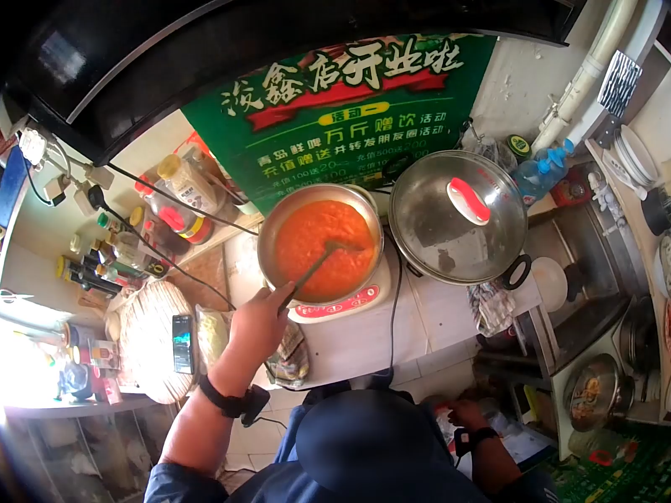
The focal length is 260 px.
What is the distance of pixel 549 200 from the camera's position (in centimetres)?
65.4

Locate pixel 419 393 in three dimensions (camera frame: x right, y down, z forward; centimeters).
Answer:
(47.1, 83.0, 128.5)

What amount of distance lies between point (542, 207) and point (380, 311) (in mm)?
671

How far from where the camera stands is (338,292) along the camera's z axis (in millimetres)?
595

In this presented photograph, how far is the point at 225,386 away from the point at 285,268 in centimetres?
35.2

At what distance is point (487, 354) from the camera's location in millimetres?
1096

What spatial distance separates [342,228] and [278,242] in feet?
0.553

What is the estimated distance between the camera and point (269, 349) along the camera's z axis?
365 millimetres

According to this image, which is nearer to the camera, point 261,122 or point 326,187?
point 261,122

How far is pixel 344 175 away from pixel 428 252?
0.330 metres

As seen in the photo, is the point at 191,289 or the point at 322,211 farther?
the point at 191,289

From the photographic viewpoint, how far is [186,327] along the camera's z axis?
599 millimetres

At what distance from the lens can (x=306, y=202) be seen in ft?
2.158

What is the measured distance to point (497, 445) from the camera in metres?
0.342

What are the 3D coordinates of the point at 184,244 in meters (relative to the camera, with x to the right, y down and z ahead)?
(-0.495, -0.025, 0.741)

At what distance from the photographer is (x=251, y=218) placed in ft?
2.470

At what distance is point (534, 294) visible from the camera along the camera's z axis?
0.584 m

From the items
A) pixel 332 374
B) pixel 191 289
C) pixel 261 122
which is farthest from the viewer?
pixel 191 289

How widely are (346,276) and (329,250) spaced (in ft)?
0.269

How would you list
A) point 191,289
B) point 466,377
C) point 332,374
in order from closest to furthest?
1. point 332,374
2. point 191,289
3. point 466,377

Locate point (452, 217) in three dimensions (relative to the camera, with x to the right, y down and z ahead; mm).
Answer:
(294, -88, 602)

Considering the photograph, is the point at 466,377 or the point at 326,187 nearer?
the point at 326,187

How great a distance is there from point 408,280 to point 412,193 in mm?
233
